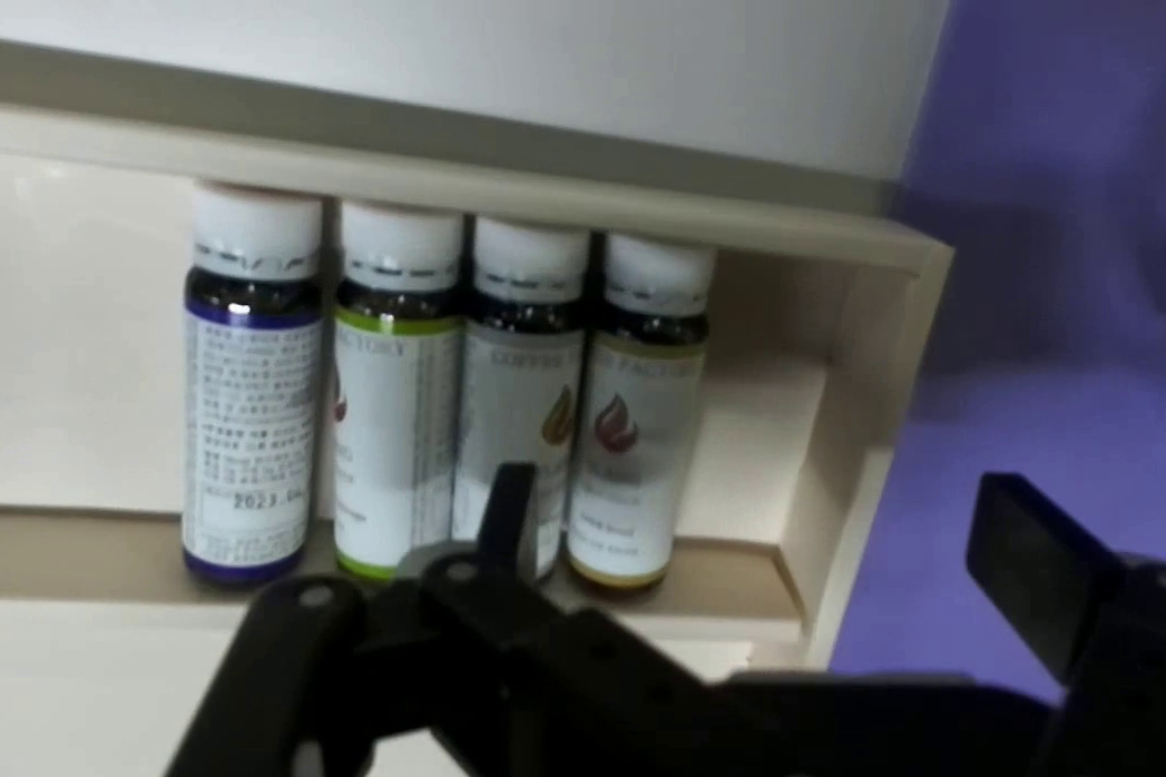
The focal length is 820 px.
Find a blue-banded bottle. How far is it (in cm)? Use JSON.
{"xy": [253, 423], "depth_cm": 15.6}
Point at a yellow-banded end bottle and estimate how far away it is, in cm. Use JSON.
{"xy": [637, 445], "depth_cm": 17.4}
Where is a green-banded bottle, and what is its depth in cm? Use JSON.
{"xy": [398, 435], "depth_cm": 16.5}
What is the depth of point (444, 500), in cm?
17.7
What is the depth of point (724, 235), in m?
0.156
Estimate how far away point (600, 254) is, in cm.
17.0
